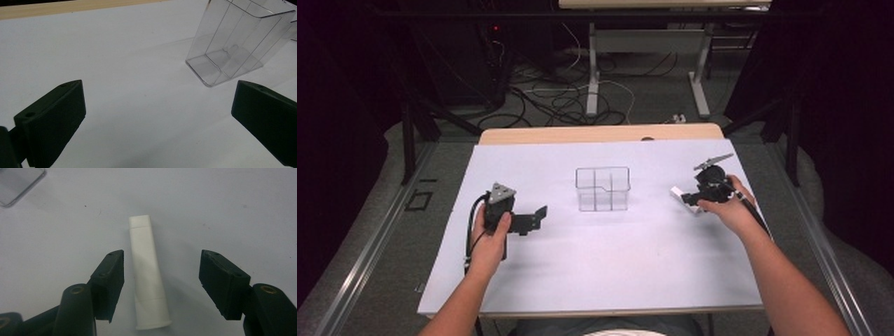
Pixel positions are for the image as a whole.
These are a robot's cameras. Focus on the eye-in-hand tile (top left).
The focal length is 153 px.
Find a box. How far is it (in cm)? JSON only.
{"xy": [237, 42], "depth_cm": 15.6}
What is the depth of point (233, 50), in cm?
16.3
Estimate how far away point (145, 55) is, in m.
0.238
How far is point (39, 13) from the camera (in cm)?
31.5
